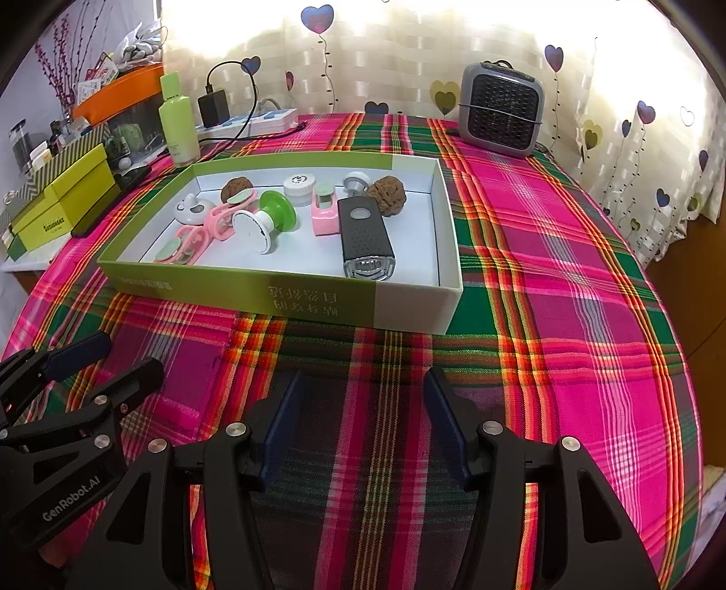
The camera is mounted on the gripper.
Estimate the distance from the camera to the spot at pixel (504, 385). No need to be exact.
120 millimeters from the camera.

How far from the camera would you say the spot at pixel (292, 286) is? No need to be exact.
It's about 123 millimeters away.

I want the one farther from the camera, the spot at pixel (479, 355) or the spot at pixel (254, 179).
That would be the spot at pixel (254, 179).

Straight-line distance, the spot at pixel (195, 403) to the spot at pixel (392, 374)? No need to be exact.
Close to 99 millimeters.

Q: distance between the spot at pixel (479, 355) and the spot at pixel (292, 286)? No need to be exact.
Roughly 97 millimeters in a straight line.

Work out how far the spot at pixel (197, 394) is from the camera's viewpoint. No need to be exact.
Close to 119 millimeters.

